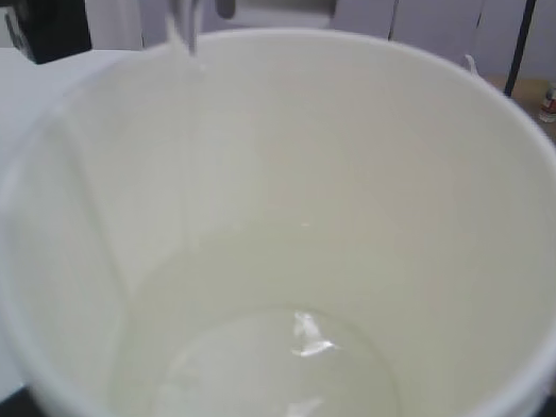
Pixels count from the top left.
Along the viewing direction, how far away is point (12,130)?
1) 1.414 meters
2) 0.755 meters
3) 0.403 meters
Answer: 3
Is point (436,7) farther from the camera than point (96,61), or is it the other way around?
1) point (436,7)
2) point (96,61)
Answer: 1
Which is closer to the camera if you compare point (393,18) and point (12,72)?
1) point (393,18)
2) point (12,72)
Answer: 2
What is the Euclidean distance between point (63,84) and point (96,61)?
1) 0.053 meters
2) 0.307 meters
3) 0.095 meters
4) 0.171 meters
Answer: 1
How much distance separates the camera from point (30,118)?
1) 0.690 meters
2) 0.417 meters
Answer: 2
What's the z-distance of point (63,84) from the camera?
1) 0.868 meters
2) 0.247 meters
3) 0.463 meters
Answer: 3
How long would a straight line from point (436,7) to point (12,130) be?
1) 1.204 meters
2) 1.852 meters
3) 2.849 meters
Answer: 1
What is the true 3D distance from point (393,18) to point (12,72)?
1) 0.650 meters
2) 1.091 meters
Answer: 2
